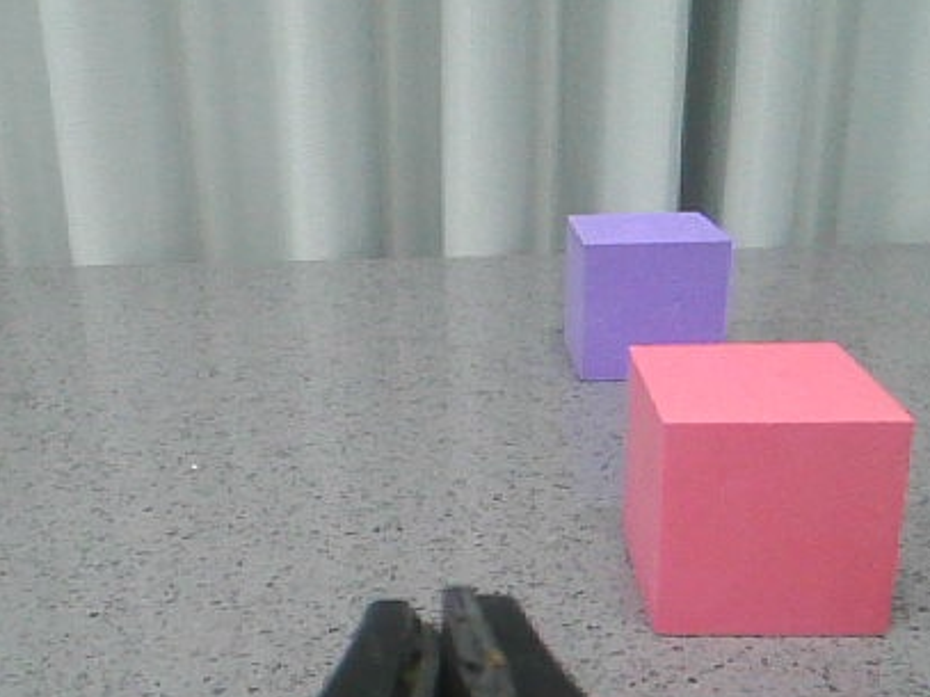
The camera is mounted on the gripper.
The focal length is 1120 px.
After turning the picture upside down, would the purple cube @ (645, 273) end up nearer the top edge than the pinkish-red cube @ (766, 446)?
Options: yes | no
no
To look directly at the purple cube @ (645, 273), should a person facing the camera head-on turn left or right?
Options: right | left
left
